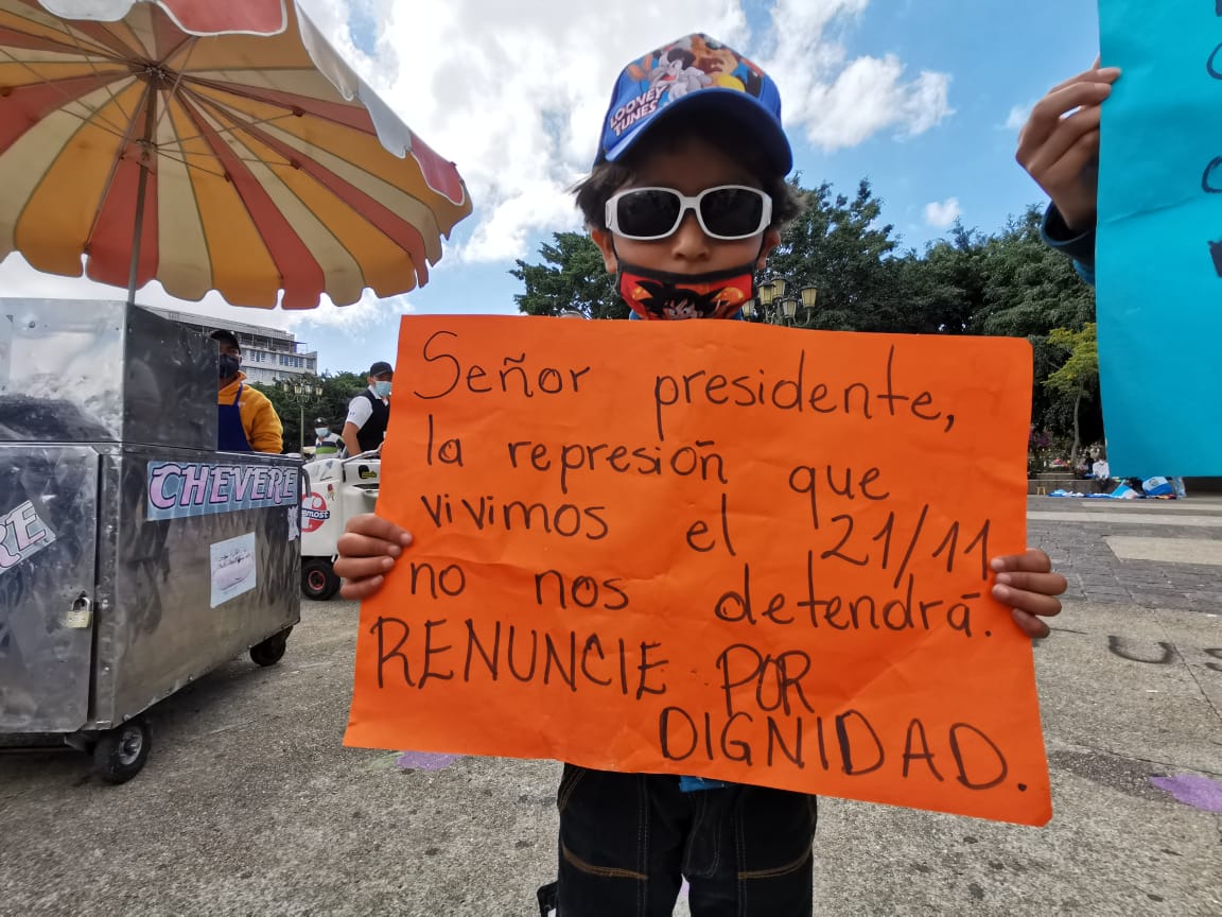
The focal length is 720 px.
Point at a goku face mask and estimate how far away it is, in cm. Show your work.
Location: (685, 292)
Endpoints: (620, 292), (754, 292)
Span in the image = 754 - 620 = 134 px
Physical span: about 12.9 cm
Distance from the camera = focal length * physical span / span in the image = 720 * 12.9 / 134 = 69.3 cm
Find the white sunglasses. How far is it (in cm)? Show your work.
Location: (675, 206)
Endpoints: (606, 214), (771, 210)
Span in the image = sqrt((771 - 606)^2 + (214 - 210)^2) = 165 px
Physical span: about 15.5 cm
Distance from the camera = focal length * physical span / span in the image = 720 * 15.5 / 165 = 67.6 cm
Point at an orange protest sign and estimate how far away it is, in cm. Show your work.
Location: (708, 556)
Endpoints: (380, 513), (1006, 610)
Span in the image = sqrt((1006 - 380)^2 + (610 - 513)^2) = 633 px
Physical span: about 53.7 cm
Distance from the camera = focal length * physical span / span in the image = 720 * 53.7 / 633 = 61.1 cm
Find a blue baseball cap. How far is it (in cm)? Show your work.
Location: (692, 89)
Endpoints: (611, 94), (780, 99)
Span in the image = sqrt((780 - 611)^2 + (99 - 94)^2) = 169 px
Physical span: about 15.8 cm
Distance from the camera = focal length * physical span / span in the image = 720 * 15.8 / 169 = 67.3 cm
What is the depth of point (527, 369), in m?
0.656
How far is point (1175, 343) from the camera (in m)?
0.541
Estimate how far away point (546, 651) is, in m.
0.617
